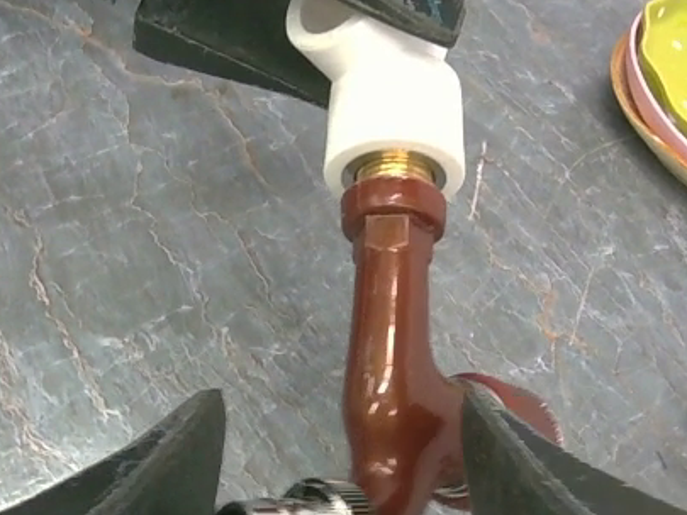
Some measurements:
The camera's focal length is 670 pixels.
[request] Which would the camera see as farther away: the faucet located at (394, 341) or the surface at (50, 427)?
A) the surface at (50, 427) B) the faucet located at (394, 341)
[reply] A
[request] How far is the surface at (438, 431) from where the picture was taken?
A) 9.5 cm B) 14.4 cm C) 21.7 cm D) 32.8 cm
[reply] B
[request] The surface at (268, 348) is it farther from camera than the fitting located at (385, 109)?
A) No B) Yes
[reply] B
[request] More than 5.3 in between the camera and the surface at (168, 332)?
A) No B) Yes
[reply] B
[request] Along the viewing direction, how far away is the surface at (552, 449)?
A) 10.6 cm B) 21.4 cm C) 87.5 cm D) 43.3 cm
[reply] A
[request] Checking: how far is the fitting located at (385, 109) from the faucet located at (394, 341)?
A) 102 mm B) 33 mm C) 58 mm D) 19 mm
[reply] C
